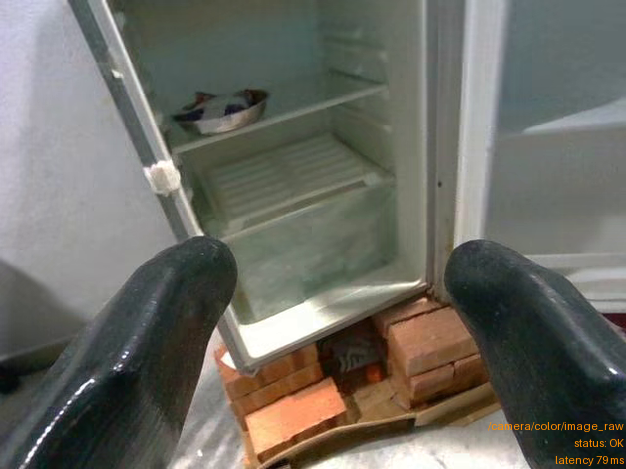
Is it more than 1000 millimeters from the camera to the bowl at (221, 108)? No.
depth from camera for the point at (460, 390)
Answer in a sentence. From the viewpoint of this photo, the point at (460, 390) is 849 millimeters away.
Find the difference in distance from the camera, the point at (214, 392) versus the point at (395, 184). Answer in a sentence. From the viewpoint, the point at (214, 392) is farther than the point at (395, 184) by approximately 206 millimeters.
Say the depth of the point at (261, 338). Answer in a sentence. In this image, the depth of the point at (261, 338) is roughly 800 millimeters.
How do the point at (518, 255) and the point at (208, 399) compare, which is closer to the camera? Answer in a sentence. Depth-wise, of the point at (518, 255) and the point at (208, 399), the nearer is the point at (518, 255).
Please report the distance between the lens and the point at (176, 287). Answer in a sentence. Looking through the camera, the point at (176, 287) is about 73 millimeters away.
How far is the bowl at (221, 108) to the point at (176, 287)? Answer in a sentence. The bowl at (221, 108) and the point at (176, 287) sit about 595 millimeters from each other.
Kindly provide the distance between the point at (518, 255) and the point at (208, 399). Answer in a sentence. The straight-line distance between the point at (518, 255) and the point at (208, 399) is 1032 millimeters.
